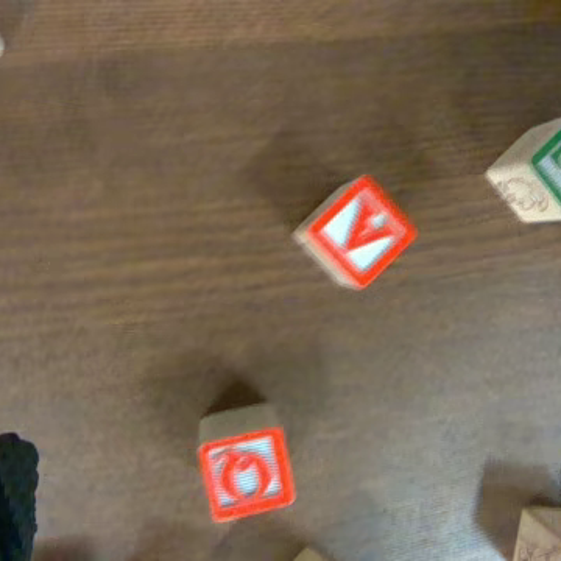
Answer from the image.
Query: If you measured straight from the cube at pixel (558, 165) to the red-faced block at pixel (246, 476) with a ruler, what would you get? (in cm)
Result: The direct distance between the cube at pixel (558, 165) and the red-faced block at pixel (246, 476) works out to 16.5 cm.
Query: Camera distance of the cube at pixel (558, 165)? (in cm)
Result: The z-distance from the camera to the cube at pixel (558, 165) is 19.3 cm.
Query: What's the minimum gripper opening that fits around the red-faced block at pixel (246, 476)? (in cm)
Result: The width of the red-faced block at pixel (246, 476) is 3.2 cm.
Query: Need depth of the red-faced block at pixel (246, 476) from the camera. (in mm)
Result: The red-faced block at pixel (246, 476) is at a depth of 182 mm.
